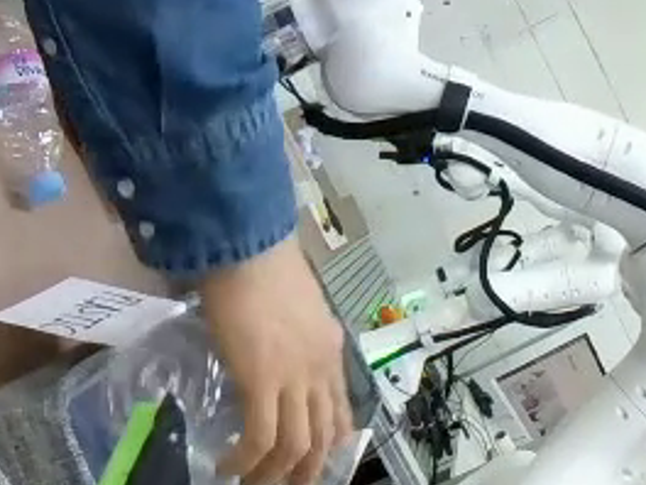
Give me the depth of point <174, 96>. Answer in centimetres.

~40 cm

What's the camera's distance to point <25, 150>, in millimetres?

~711 mm

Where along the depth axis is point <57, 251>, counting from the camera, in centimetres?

~73 cm

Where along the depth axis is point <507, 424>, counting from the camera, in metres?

~3.09 m

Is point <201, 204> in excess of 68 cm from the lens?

no

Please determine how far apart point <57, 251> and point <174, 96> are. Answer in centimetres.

~37 cm

